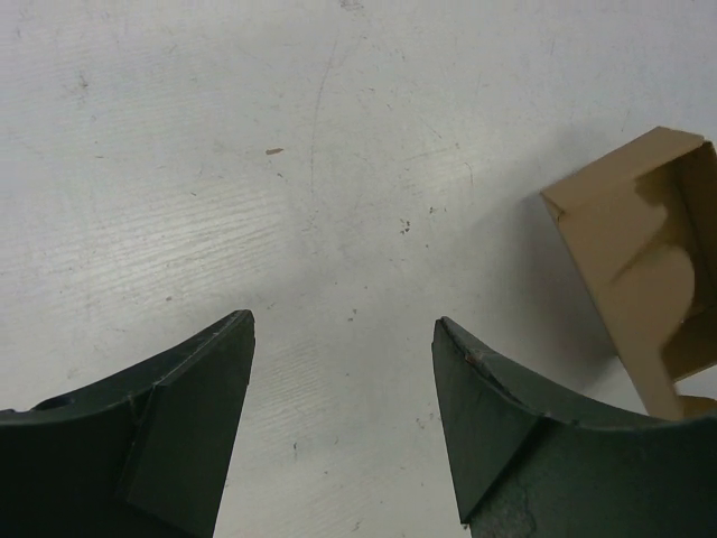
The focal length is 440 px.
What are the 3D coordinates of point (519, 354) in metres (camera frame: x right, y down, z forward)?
(0.136, 0.067, 0.367)

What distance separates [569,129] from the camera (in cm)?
38.6

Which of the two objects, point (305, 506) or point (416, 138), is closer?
point (305, 506)

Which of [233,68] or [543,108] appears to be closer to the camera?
[233,68]

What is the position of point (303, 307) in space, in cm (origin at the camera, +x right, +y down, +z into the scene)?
(-3.8, 2.4, 31.5)

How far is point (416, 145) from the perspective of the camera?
0.343 m

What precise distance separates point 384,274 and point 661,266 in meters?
0.241

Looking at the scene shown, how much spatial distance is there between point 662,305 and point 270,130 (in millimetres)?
355

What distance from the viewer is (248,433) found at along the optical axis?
0.992 feet

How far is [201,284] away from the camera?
29.6 centimetres

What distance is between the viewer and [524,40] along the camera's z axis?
37.4 cm

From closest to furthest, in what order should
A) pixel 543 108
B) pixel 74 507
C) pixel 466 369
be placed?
pixel 74 507, pixel 466 369, pixel 543 108

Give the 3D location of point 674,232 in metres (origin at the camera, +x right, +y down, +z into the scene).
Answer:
(0.268, -0.035, 0.367)

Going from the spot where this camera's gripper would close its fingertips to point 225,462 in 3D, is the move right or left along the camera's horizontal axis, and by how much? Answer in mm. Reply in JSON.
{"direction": "left", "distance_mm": 31}

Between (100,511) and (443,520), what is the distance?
1.105 feet

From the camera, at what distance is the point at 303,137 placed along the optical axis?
12.51 inches

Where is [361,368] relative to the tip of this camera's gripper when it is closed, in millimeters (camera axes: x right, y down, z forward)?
(9, 53, 177)

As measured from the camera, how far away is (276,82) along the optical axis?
313 millimetres

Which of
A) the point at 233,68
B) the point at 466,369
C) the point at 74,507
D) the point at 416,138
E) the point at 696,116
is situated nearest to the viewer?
the point at 74,507

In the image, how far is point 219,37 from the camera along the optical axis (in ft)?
0.990

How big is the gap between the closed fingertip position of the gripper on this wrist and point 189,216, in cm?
18.8

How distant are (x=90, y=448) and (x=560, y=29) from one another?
1.508ft

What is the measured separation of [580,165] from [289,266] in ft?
0.899

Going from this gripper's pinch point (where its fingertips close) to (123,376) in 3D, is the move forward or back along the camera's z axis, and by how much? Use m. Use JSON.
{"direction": "back", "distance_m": 0.058}

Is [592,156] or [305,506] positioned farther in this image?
[592,156]

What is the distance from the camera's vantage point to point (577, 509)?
5.8 cm

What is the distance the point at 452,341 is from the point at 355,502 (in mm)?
258
